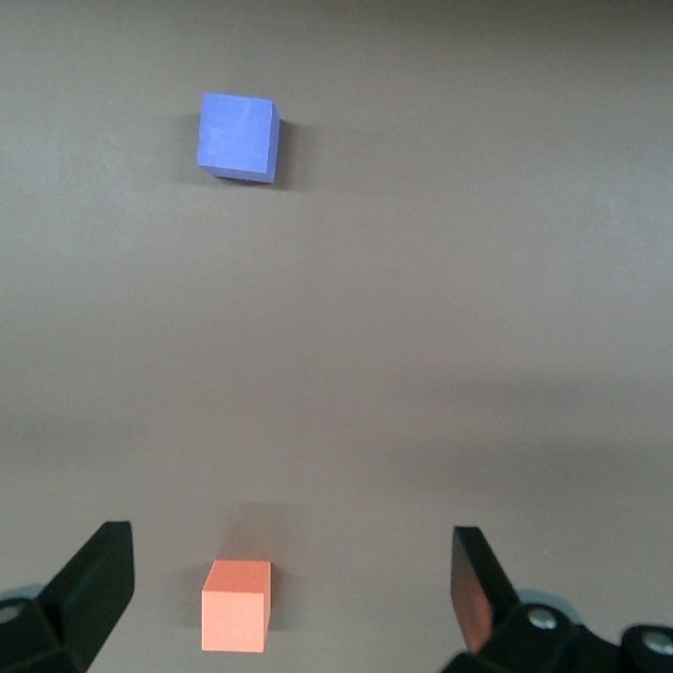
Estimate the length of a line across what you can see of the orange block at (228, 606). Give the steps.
True size ≈ 6.7 cm
Endpoints: (201, 606), (269, 606)
Size in pixels = 269 - 201 = 68 px
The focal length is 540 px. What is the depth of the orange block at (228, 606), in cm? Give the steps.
Distance from the camera = focal length · true size / size in pixels = 540 · 6.7 / 68 = 53.2 cm
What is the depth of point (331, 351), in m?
0.55
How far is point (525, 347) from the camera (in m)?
0.55
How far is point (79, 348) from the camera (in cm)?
54.4
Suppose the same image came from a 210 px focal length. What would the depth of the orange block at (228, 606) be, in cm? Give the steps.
Distance from the camera = focal length · true size / size in pixels = 210 · 6.7 / 68 = 20.7 cm
